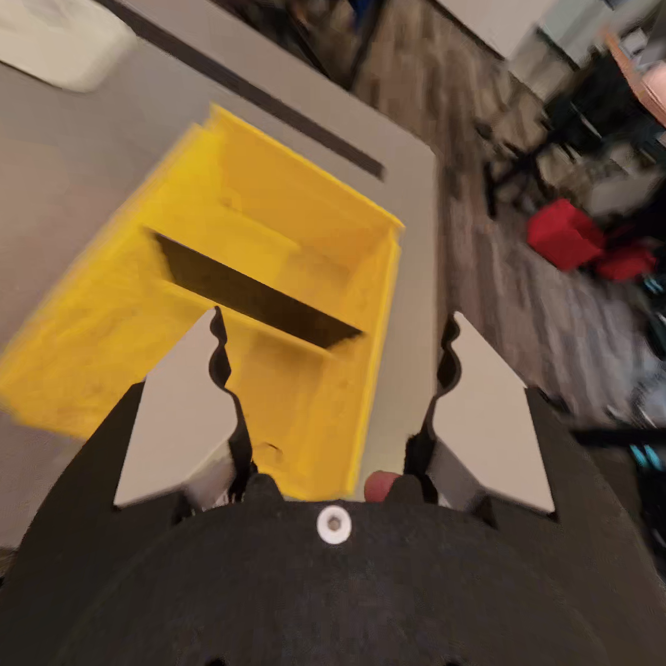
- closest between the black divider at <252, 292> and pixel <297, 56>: black divider at <252, 292>
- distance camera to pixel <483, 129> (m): 2.50
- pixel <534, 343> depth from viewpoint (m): 1.74
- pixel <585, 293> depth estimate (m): 2.28
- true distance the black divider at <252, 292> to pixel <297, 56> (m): 2.24
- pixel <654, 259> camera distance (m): 2.28
